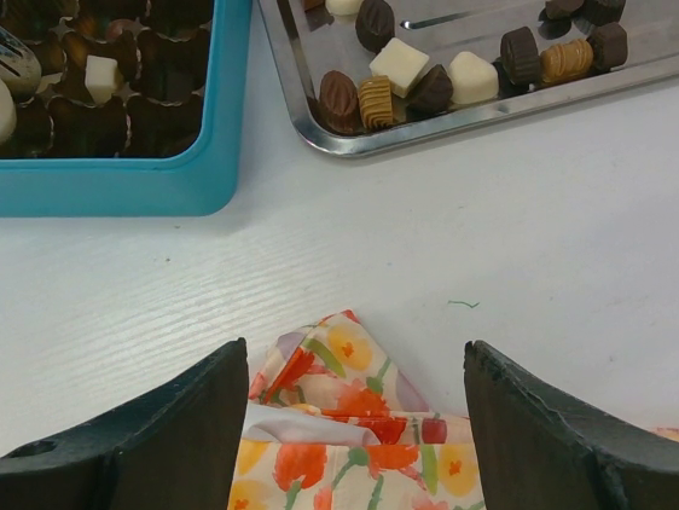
Suppose the teal box at 186,184 moved straight down the image without any sideways drift. Would it end up in the right half of the frame? Return JSON.
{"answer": "no"}
If you swept your gaze across the photo from one side edge to the other, which edge, right or left, should you start from to reach the teal box at 186,184 as early as possible? Return JSON.
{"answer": "left"}
